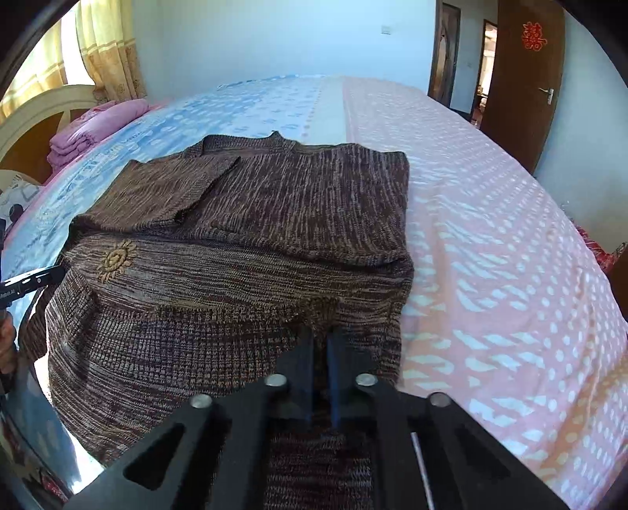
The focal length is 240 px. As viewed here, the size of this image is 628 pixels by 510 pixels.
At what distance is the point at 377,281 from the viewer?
15.0 cm

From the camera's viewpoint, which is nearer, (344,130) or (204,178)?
(204,178)

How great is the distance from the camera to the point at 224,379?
11.4 cm

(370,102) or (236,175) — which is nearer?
(236,175)

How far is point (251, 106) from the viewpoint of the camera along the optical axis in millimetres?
481

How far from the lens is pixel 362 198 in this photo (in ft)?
0.657

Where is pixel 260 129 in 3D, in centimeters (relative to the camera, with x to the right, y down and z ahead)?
(-9.6, -24.3, 35.9)

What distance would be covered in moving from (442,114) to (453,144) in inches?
10.51

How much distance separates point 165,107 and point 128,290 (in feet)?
4.026

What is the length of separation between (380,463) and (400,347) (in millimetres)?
85

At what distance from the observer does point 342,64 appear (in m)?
1.505

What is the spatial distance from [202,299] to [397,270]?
0.428ft

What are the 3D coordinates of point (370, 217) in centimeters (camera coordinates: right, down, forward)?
(4.3, -4.2, 18.5)

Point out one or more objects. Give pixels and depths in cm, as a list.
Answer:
- sweater (243,251): 17.4 cm

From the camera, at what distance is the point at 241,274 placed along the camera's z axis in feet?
0.525

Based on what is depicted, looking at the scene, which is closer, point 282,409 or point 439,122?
point 282,409

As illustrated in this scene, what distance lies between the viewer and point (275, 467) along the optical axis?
8.4 cm

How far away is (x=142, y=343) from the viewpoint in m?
0.124
